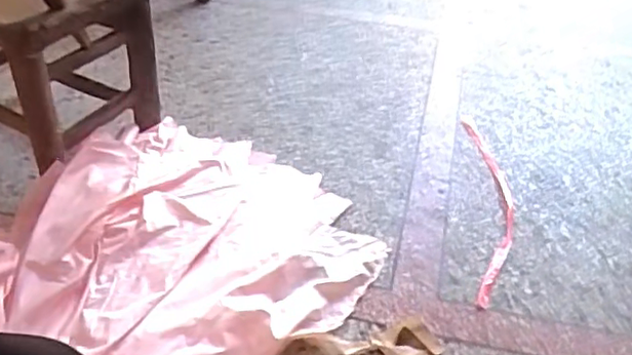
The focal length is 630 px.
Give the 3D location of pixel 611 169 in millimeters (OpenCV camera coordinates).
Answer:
(533, -14, 1142)

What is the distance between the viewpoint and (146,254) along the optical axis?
0.884m

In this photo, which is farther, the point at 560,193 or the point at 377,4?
the point at 377,4

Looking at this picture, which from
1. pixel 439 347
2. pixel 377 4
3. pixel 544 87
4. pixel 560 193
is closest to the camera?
pixel 439 347

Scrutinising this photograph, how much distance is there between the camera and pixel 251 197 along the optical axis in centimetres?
101.3

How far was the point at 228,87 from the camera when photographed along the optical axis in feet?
4.262

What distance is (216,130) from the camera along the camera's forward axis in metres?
1.193

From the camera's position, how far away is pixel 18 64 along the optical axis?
33.55 inches

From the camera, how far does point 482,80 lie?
135.2 centimetres

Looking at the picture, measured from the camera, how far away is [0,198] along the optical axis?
40.84 inches

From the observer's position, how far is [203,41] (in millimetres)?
1402

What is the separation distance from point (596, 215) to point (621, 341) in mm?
245

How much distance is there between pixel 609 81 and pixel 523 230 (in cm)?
53.3

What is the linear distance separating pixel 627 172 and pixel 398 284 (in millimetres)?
513

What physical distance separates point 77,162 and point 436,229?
57.5 cm

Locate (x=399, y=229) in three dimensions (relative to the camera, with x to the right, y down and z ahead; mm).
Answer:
(135, 84, 1023)

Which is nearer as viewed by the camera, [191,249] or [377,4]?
[191,249]

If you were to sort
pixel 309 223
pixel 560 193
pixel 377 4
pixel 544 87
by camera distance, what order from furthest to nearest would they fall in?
1. pixel 377 4
2. pixel 544 87
3. pixel 560 193
4. pixel 309 223

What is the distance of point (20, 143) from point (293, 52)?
23.49 inches

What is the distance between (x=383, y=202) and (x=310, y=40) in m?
0.516

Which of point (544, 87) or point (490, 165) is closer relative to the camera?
point (490, 165)

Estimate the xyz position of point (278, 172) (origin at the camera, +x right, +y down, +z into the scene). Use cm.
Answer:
(-6.5, -0.8, 110.0)

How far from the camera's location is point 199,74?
1.322m
